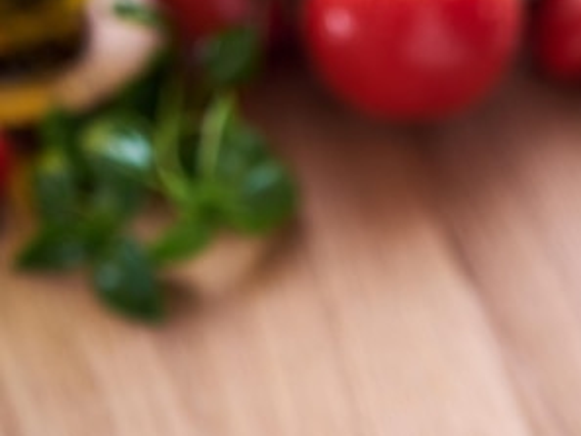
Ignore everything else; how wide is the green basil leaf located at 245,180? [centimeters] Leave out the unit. 2.5
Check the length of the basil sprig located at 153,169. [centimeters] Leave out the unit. 8.1
